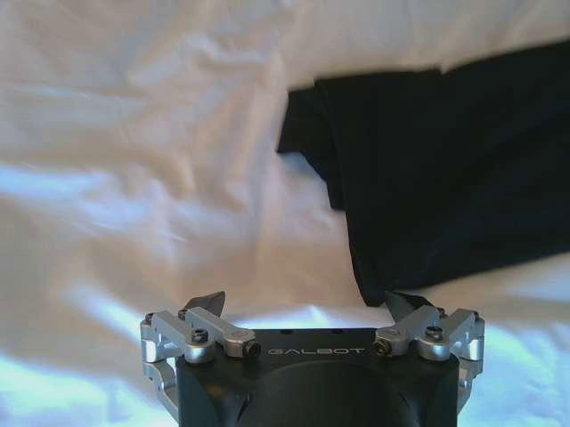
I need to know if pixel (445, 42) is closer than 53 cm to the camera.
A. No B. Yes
B
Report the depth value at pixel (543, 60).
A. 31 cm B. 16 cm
A
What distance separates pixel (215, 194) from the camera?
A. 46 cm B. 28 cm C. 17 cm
B
